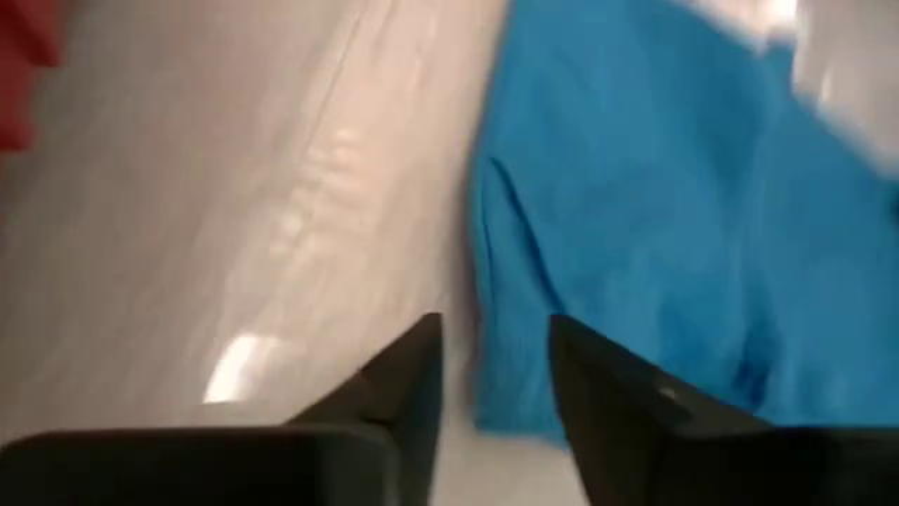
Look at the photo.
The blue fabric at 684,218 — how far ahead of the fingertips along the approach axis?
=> 14.3 centimetres
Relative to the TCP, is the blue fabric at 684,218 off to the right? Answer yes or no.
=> yes
